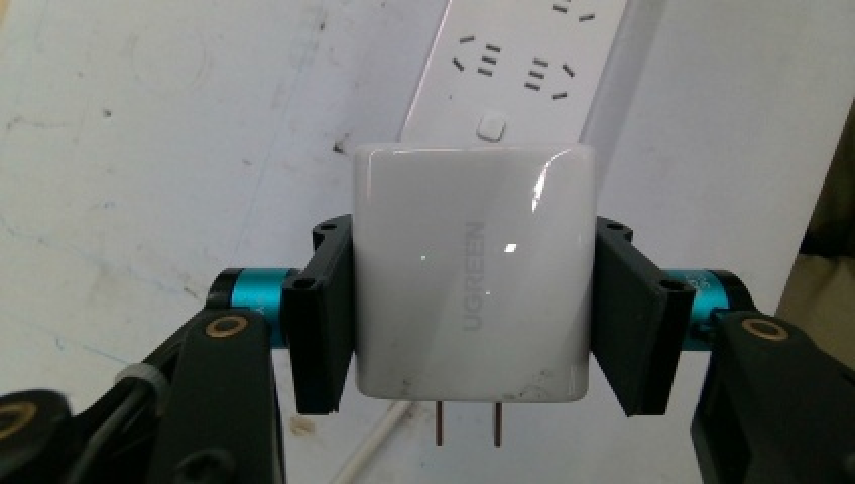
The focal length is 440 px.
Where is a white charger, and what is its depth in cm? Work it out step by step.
Location: (472, 216)
Edge pixels: (473, 148), (473, 400)
Span in pixels = 400 - 148 = 252 px
Actual span ≈ 5.4 cm
Depth = focal length · actual span / span in pixels = 440 · 5.4 / 252 = 9.4 cm
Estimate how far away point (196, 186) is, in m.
0.27
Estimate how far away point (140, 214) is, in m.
0.27
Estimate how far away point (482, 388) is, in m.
0.10
